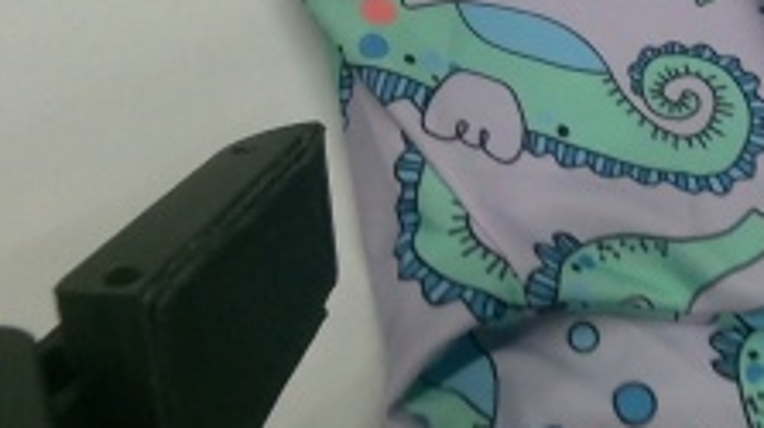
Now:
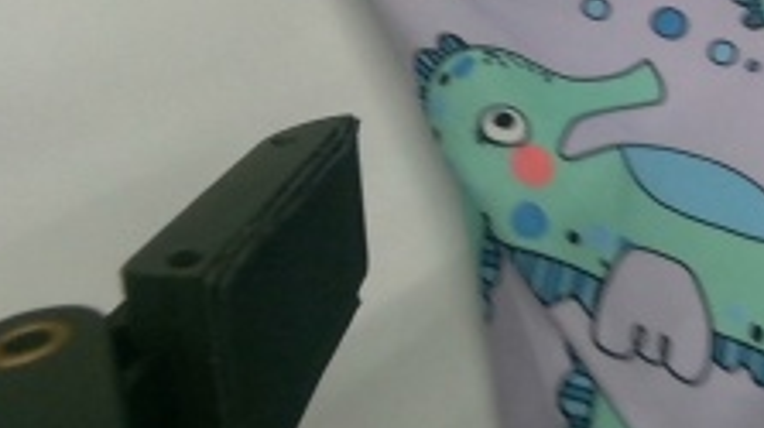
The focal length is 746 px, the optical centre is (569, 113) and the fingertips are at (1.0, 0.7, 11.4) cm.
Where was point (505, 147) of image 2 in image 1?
out of view
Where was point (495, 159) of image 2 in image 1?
[347, 6]
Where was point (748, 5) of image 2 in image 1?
out of view
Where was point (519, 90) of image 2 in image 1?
out of view
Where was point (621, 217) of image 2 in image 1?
[453, 49]
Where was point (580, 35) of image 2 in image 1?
out of view
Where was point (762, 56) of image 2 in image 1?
out of view
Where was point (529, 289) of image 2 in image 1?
[372, 94]
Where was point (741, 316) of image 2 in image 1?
[551, 119]
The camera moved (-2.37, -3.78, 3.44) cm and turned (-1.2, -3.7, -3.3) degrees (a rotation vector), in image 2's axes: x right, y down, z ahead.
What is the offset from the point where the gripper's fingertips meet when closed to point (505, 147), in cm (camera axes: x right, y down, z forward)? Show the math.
Same point in image 1: out of view, so can't triangulate
Depth ≈ 13.6 cm
Right of the camera = (x − centre x) × depth / focal length = (505 − 569) × 13.6 / 746 = -1.2 cm
Down from the camera = (y − centre y) × depth / focal length = (147 − 113) × 13.6 / 746 = 0.6 cm
Offset = (right, down, depth) − fingertips = (-1.2, 0.6, 13.6) − (1.0, 0.7, 11.4) = (-2.2, -0.1, 2.2) cm
Between the fingers? no
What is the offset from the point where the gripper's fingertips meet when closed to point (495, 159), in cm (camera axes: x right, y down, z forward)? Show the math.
Same point in image 1: (347, 6)
Lens distortion: small
Without the rotation = (347, 6) rotated by (1.2, 3.7, 3.3) degrees = (405, -19)
Shift in y = -19 − 159 = -178 px
Pixels from centre = -19 − 113 = -132 px
Depth = (focal length × move down − pixels from centre × move ahead) / shift = (746 × (-3.78) − (-132) × 3.44) / (-178) = (-2819.88 − (-454.08)) / (-178) = -2365.8 / (-178) = 13.3 cm
Right of the camera = (x − centre x) × depth / focal length = (495 − 569) × 13.3 / 746 = -1.3 cm
Down from the camera = (y − centre y) × depth / focal length = (159 − 113) × 13.3 / 746 = 0.8 cm
Offset = (right, down, depth) − fingertips = (-1.3, 0.8, 13.3) − (1.0, 0.7, 11.4) = (-2.3, 0.1, 1.9) cm
Between the fingers? no
